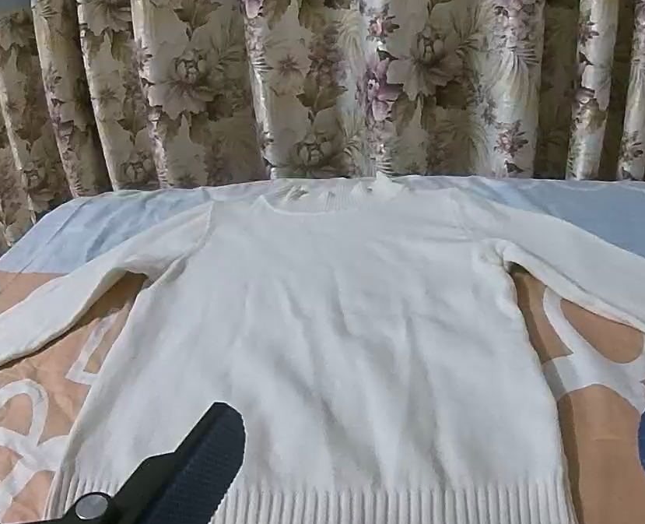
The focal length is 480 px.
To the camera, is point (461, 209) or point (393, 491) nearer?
point (393, 491)

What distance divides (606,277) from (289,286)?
0.317m

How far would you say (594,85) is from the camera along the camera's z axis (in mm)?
648

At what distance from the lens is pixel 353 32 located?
2.574 ft

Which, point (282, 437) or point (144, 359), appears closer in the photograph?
point (282, 437)

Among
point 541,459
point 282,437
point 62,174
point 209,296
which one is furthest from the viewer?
point 62,174

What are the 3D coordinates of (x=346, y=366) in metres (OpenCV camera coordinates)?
(0.017, 0.081, 0.371)

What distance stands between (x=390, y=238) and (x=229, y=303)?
7.59 inches

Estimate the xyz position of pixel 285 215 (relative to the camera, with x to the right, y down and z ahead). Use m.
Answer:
(-0.049, -0.059, 0.616)

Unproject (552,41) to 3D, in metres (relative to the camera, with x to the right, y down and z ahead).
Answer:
(0.365, -0.376, 0.675)

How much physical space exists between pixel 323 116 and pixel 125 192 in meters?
0.397

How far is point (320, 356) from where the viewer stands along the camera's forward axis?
38.6 cm

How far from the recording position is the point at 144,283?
52.8cm

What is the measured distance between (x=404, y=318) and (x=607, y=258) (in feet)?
0.759

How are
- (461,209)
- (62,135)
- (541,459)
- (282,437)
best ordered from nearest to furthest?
(541,459), (282,437), (461,209), (62,135)

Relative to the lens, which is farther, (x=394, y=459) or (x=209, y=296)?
(x=209, y=296)

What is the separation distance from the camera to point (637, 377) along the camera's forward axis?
1.004ft

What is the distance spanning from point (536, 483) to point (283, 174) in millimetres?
767

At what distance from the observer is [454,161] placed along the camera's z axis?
2.863 feet

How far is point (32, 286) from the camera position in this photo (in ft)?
1.869

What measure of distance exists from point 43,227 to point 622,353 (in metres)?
0.826

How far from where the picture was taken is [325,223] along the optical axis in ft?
1.922

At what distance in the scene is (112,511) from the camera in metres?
0.073
